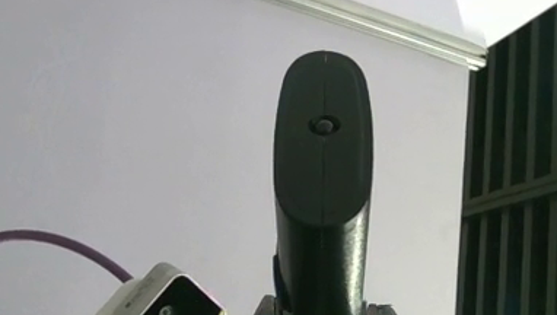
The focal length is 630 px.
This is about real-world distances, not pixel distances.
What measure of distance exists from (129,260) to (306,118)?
802 mm

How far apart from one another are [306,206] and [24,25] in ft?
2.911

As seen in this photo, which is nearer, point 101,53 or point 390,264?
point 101,53

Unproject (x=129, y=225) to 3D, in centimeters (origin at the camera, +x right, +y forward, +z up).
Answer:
(-19.9, 87.0, -9.3)

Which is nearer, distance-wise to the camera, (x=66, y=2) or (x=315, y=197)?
(x=315, y=197)

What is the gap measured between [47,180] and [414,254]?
0.558m

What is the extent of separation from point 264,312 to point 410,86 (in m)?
0.983

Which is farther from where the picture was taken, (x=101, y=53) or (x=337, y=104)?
(x=101, y=53)

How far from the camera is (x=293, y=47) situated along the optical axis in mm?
1024

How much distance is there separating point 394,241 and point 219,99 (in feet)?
1.152

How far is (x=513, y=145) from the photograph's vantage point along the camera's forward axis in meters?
2.628

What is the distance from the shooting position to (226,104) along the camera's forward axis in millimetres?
962

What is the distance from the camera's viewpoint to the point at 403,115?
1.056m

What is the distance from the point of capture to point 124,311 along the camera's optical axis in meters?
0.310

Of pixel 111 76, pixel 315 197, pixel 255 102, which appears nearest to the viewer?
pixel 315 197

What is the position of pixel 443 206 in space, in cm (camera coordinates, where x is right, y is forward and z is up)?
(28.2, 104.7, -8.2)

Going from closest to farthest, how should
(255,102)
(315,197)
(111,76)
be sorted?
(315,197)
(111,76)
(255,102)

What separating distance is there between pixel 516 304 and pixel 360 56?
1.799 m

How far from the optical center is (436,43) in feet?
3.523

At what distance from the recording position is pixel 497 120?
2.736 meters

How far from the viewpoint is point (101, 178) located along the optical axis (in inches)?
34.36

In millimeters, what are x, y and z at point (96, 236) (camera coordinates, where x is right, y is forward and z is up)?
(-237, 851, -106)

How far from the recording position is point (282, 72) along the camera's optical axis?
100.7 centimetres
